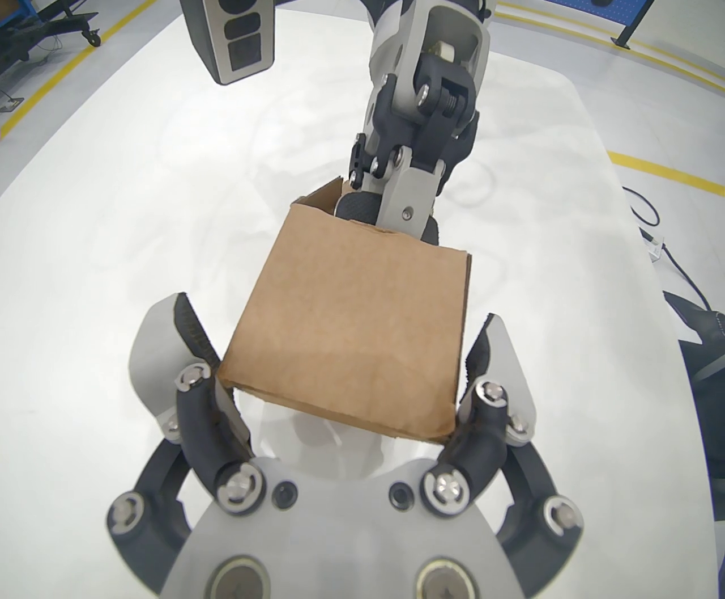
Do you think point <196, 17> or point <504, 283> is closer to the camera?

Point <196, 17>.

Do you think point <339, 141> or point <422, 447> is closer to the camera?

Point <422, 447>.

Do you think point <183, 432> or point <520, 92> is closer to the camera?

Point <183, 432>.

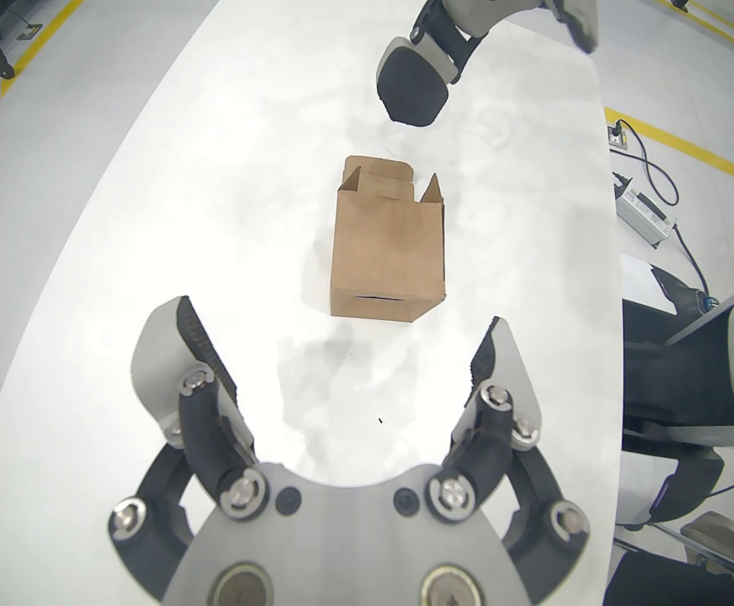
Do you think point <420, 67> or point <184, 461> is closer to the camera?

Point <184, 461>.

Do you think point <586, 201> or point <531, 450> is closer to the camera?

Point <531, 450>.

Do you think point <408, 80> or point <163, 222> is closer to the camera?

Point <408, 80>.

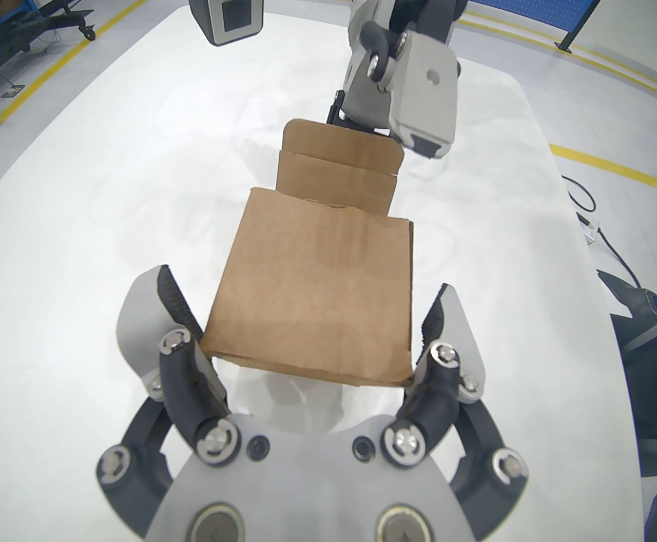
Do you think point <105, 318> or point <379, 376> is closer to the camera?

Point <379, 376>.

Do you think point <442, 163> or point <468, 473> is closer to the camera?

Point <468, 473>.

Do you think point <203, 389> or point <136, 397> is closer to the camera?

Point <203, 389>.

